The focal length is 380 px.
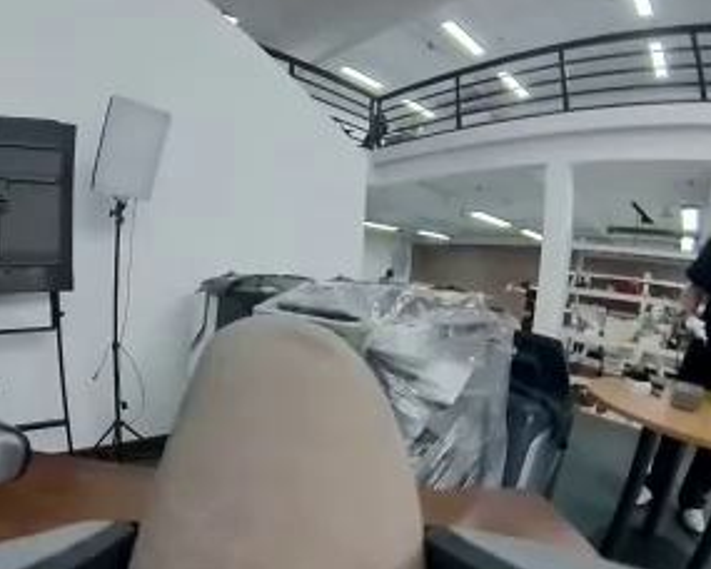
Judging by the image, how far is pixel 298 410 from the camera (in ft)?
0.314

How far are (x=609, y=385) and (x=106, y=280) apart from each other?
2.183 metres

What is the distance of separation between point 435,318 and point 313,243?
1754mm

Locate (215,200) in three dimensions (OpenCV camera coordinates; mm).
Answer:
(-706, -448, 1852)

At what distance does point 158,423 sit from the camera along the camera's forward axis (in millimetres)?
1618

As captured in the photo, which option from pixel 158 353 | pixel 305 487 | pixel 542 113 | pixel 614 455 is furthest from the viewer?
pixel 542 113

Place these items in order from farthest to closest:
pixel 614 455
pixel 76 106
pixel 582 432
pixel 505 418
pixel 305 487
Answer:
pixel 582 432
pixel 614 455
pixel 76 106
pixel 505 418
pixel 305 487

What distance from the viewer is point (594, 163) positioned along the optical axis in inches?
130.87

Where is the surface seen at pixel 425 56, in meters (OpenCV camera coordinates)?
(1.246, -3.776, 5.993)

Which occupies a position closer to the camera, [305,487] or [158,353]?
[305,487]

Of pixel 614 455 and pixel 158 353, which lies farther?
pixel 614 455

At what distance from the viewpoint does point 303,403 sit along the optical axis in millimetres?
98

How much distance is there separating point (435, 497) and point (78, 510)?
1.900 feet

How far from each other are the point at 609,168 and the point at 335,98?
3.383 metres

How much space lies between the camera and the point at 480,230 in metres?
6.451

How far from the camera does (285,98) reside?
2246 millimetres

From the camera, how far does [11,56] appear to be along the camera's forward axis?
40.45 inches

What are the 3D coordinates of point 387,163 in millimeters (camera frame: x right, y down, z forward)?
(435, -1549, 4865)

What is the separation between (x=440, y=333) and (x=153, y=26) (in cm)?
196.5

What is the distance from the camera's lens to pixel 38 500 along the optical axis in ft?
1.257

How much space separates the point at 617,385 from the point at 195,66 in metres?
2.480

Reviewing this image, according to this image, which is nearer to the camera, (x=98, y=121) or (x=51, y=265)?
(x=51, y=265)

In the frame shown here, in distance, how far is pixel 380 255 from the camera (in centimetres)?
667.9
